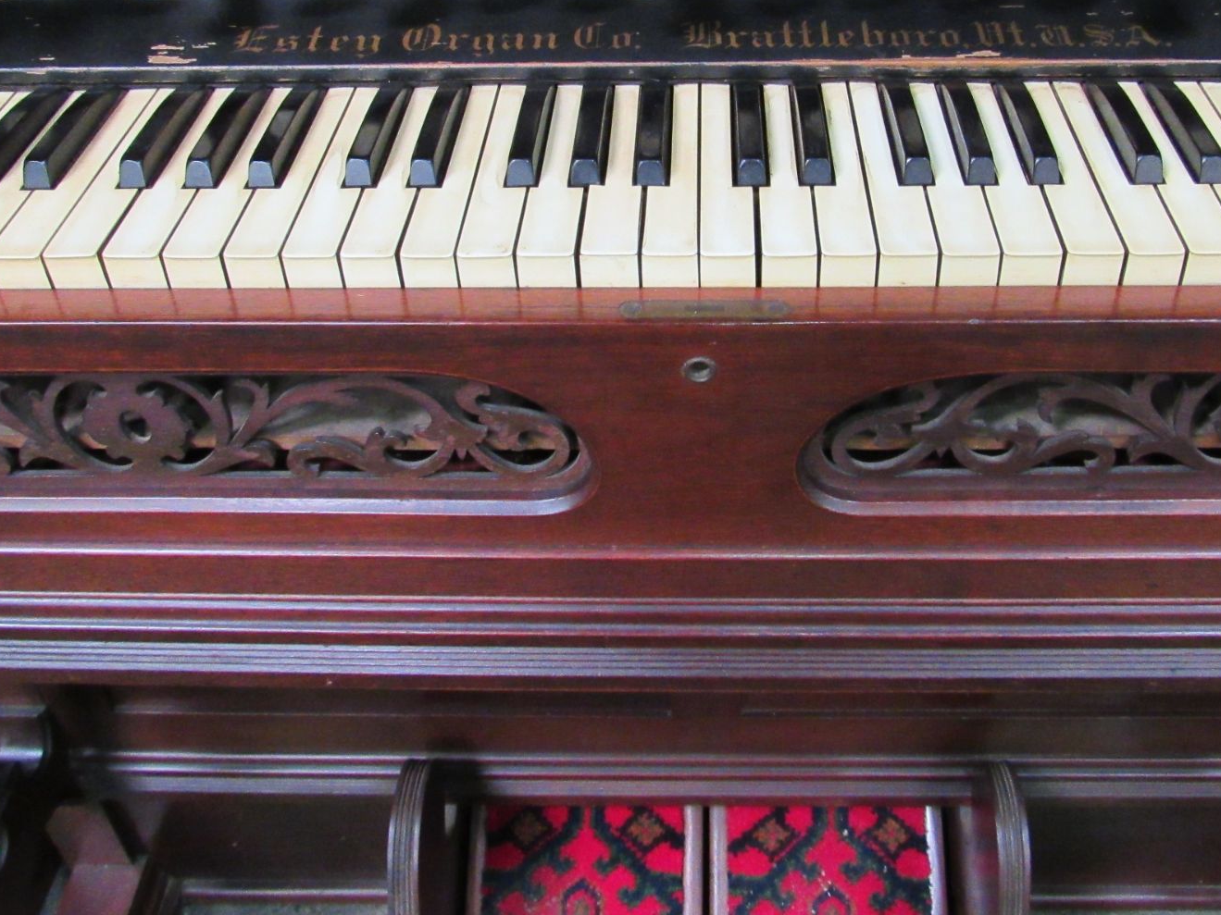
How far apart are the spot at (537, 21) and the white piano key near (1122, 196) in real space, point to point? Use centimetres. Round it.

27

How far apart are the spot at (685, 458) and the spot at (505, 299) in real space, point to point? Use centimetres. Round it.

11

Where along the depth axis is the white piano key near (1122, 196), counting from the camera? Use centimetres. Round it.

64

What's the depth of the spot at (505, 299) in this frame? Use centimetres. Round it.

63

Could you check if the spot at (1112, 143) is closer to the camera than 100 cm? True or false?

true

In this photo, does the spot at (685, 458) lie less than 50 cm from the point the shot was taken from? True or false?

false

